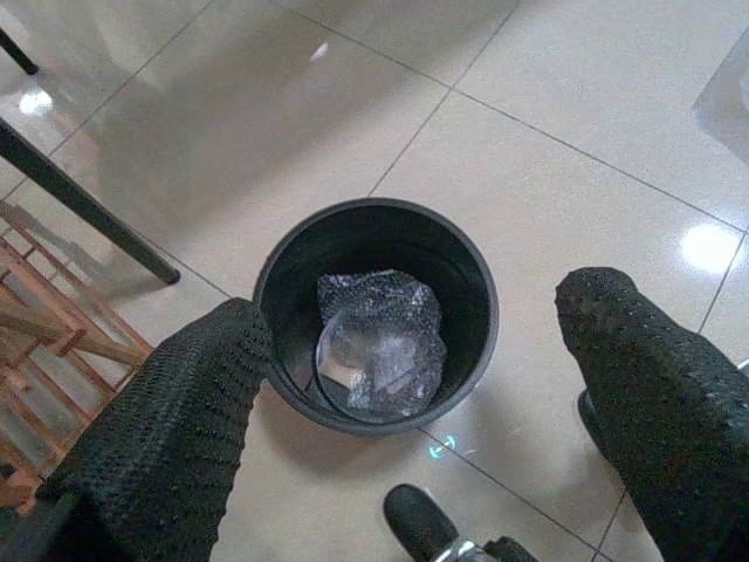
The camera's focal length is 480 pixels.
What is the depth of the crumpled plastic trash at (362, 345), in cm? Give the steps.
True span ~ 18.5 cm
Opposite edges: (316, 345), (445, 345)
Span in pixels = 445 - 316 = 129 px
Depth = focal length * true span / span in pixels = 480 * 18.5 / 129 = 68.8 cm
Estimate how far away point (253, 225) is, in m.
0.780
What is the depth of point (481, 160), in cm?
81.9
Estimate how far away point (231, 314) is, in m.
0.089
